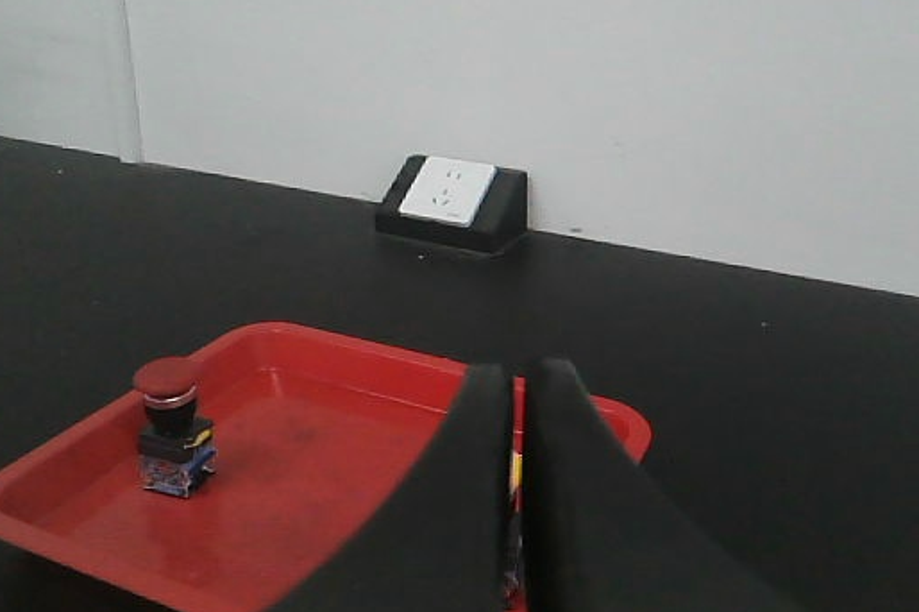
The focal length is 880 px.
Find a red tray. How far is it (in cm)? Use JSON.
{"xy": [326, 414], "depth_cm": 62.5}
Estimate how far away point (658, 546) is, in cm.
7.5
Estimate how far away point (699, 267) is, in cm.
90.3
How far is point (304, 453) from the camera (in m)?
0.58
